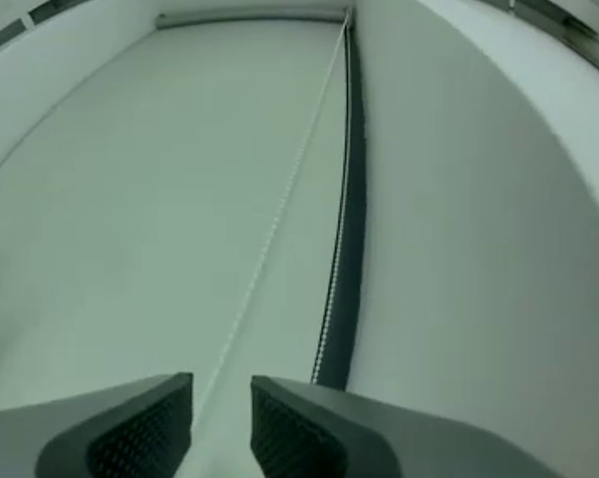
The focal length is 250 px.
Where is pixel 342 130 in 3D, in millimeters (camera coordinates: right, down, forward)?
(80, -185, 437)

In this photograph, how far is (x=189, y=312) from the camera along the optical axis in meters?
0.251

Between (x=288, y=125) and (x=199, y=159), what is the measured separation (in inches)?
6.49

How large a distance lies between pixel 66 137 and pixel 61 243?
0.953ft

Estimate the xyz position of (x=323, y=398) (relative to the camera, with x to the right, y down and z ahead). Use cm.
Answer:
(1.0, 5.1, 7.8)

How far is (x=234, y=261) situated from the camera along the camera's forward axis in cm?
29.0

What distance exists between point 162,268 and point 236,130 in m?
0.267

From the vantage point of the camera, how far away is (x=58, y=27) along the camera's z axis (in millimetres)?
335

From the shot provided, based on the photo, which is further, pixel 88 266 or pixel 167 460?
pixel 88 266

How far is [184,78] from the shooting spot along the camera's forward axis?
487 millimetres

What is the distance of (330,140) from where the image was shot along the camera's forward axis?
41.8 centimetres

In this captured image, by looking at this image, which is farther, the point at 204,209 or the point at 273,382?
the point at 204,209

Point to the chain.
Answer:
(263, 260)

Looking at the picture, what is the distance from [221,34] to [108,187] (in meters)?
0.651

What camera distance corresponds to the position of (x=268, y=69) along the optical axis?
0.524 metres

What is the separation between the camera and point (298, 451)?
6.7 cm

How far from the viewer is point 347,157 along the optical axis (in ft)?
1.334

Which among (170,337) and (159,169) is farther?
(159,169)
